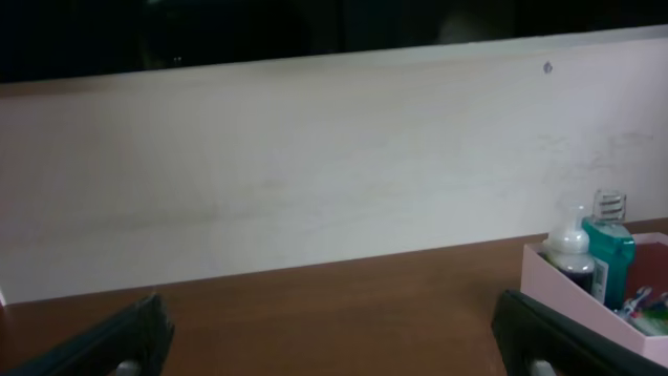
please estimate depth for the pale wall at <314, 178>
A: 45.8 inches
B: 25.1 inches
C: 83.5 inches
B
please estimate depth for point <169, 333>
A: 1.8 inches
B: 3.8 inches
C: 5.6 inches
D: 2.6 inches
B
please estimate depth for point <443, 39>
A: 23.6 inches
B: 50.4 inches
A
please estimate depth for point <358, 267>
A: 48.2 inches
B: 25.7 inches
B
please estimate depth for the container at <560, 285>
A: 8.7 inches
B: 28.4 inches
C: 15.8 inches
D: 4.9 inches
C
